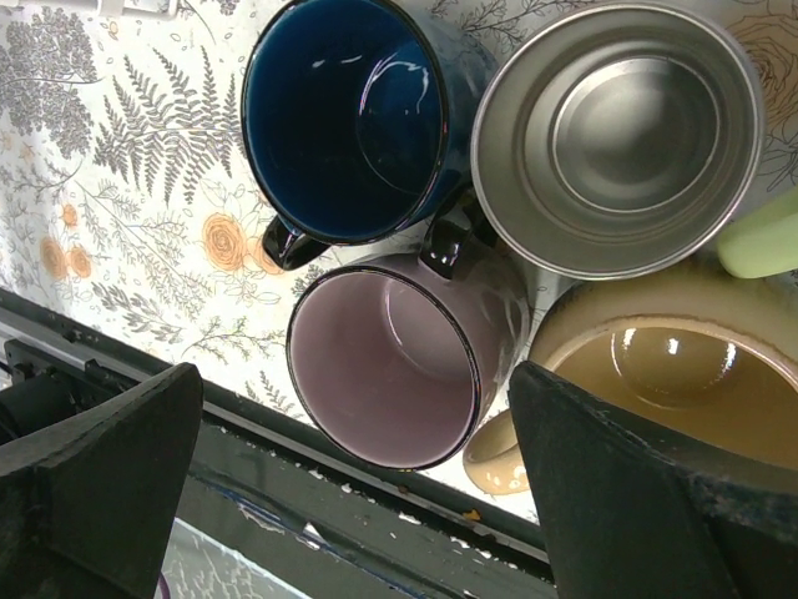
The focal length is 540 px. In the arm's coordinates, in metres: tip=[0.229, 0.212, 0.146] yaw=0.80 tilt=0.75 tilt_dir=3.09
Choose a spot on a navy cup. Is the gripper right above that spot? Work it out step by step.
Navy cup: pixel (349, 119)
Where the gripper would land: (439, 311)
Offset right in the picture: about -0.080 m
Offset up in the picture: about 0.066 m
Picture right, in the arm's axes = (cos(yaw), sin(yaw)) = (cos(0.80), sin(0.80)) = (0.697, 0.717)
Picture up, in the arm's axes = (-sin(yaw), cos(yaw)) = (-0.717, 0.697)
Move = offset right * picture right + offset up * picture up = -0.080 * (0.697, 0.717) + 0.066 * (-0.717, 0.697) = (-0.103, -0.011) m
Goal = tip + move = (0.229, 0.212) + (-0.103, -0.011) = (0.126, 0.201) m
Distance to move = sqrt((-0.103)^2 + (-0.011)^2) = 0.104 m
Lined up (within 0.02 m)? 0.104 >= 0.02, so no
